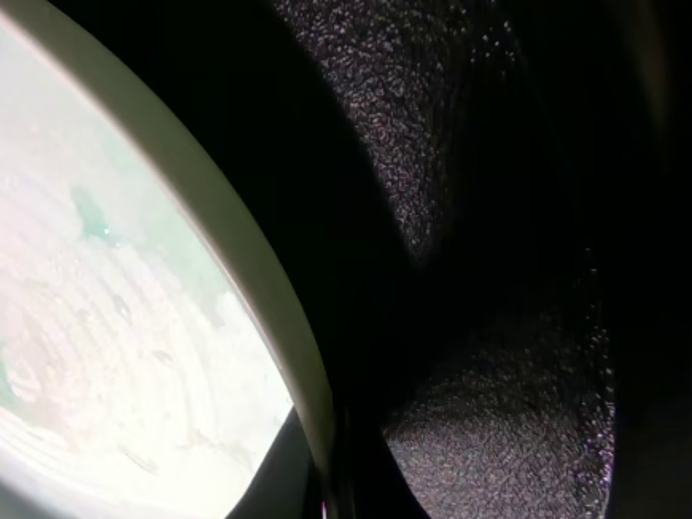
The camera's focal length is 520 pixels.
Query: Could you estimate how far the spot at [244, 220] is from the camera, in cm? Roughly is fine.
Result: Approximately 8 cm.
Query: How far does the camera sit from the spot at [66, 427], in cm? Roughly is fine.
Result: It's about 14 cm away.
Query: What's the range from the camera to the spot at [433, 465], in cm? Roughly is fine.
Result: It's 10 cm away.
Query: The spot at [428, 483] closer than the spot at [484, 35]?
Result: Nope
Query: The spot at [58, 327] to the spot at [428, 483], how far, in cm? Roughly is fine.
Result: Somewhere around 9 cm.
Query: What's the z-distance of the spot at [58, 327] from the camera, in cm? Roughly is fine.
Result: The spot at [58, 327] sits about 12 cm away.
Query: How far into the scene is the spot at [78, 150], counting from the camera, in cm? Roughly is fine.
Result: 9 cm.
